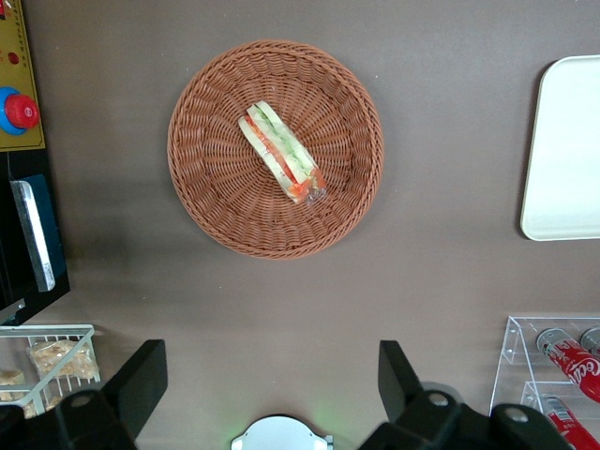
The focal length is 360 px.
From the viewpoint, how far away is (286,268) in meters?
0.60

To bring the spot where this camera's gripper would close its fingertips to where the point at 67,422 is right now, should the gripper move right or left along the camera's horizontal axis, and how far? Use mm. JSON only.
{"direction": "left", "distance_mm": 51}

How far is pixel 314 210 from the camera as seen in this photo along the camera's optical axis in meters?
0.56

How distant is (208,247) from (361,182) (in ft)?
0.87

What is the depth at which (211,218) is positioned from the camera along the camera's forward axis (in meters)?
0.53

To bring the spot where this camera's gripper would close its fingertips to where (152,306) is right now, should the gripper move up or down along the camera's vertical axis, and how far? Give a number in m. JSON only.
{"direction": "down", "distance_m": 0.080}

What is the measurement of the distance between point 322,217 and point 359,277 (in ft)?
0.42

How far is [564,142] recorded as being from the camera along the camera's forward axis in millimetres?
524

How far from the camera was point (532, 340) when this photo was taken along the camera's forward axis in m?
0.63

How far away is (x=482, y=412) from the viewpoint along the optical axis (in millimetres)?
687

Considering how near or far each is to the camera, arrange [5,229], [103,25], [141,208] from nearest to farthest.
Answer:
[5,229]
[103,25]
[141,208]

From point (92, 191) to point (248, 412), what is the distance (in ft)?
1.60

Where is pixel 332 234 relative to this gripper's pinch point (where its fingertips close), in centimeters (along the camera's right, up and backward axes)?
(5.5, 4.5, -36.0)

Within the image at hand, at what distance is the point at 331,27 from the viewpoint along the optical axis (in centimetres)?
48.9

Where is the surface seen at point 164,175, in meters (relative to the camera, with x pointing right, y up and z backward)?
(-0.212, 0.083, -0.556)

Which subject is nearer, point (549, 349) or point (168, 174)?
point (168, 174)

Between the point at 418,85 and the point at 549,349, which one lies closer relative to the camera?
the point at 418,85

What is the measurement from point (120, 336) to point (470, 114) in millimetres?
681

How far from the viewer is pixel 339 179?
21.27 inches

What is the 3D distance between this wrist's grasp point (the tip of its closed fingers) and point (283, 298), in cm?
46.1

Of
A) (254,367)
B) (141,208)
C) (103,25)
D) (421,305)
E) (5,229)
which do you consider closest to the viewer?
(5,229)

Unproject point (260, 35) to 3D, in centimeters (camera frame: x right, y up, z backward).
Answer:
(-5.8, 26.6, -49.4)

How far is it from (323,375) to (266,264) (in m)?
0.24

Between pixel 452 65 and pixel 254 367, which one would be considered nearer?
pixel 452 65

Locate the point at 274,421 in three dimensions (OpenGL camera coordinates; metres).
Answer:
(-0.053, -0.355, -0.672)

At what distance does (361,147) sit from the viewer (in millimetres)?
506

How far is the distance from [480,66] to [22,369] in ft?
2.98
